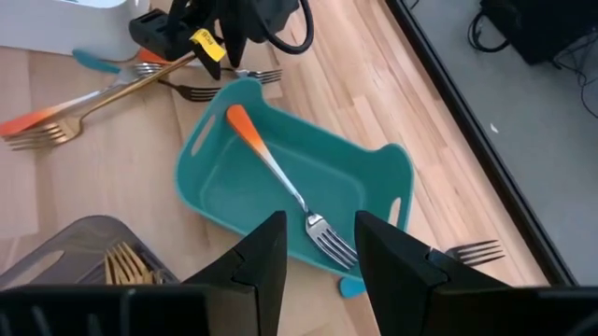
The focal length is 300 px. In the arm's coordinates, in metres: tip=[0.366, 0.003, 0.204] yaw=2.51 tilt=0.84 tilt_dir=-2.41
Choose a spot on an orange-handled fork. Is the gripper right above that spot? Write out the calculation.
Orange-handled fork: pixel (322, 233)
Where the gripper would land: (259, 281)
Offset right in the image ~ 0.061 m
Offset up in the image ~ 0.048 m
Image right, in the arm's axes = (cos(yaw), sin(yaw)) = (cos(2.51), sin(2.51)) = (-0.807, 0.590)
Image up, in the arm's axes = (-sin(yaw), cos(yaw)) = (-0.590, -0.807)
Move = offset right * image right + offset up * image up = 0.061 * (-0.807, 0.590) + 0.048 * (-0.590, -0.807) = (-0.078, -0.003) m
Target = tip + move = (0.366, 0.003) + (-0.078, -0.003) = (0.288, 0.000) m
Length of the move = sqrt((-0.078)**2 + (-0.003)**2) = 0.078 m
Lined up (within 0.02 m)? 0.078 >= 0.02, so no
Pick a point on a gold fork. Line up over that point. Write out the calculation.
Gold fork: pixel (54, 133)
Where the gripper would land: (259, 281)
Offset right in the image ~ -0.215 m
Offset up in the image ~ 0.134 m
Image right, in the arm's axes = (cos(yaw), sin(yaw)) = (cos(2.51), sin(2.51)) = (-0.807, 0.590)
Image up, in the arm's axes = (-sin(yaw), cos(yaw)) = (-0.590, -0.807)
Move = offset right * image right + offset up * image up = -0.215 * (-0.807, 0.590) + 0.134 * (-0.590, -0.807) = (0.094, -0.235) m
Target = tip + move = (0.366, 0.003) + (0.094, -0.235) = (0.460, -0.232) m
Length of the move = sqrt(0.094**2 + (-0.235)**2) = 0.253 m
Lined up before moving (within 0.02 m)? 0.253 >= 0.02, so no
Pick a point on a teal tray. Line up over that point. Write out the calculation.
Teal tray: pixel (349, 178)
Where the gripper would land: (259, 281)
Offset right in the image ~ 0.101 m
Offset up in the image ~ 0.120 m
Image right, in the arm's axes = (cos(yaw), sin(yaw)) = (cos(2.51), sin(2.51)) = (-0.807, 0.590)
Image up, in the arm's axes = (-sin(yaw), cos(yaw)) = (-0.590, -0.807)
Move = offset right * image right + offset up * image up = 0.101 * (-0.807, 0.590) + 0.120 * (-0.590, -0.807) = (-0.152, -0.037) m
Target = tip + move = (0.366, 0.003) + (-0.152, -0.037) = (0.214, -0.034) m
Length of the move = sqrt((-0.152)**2 + (-0.037)**2) = 0.156 m
Lined up before moving (within 0.02 m)? 0.156 >= 0.02, so no
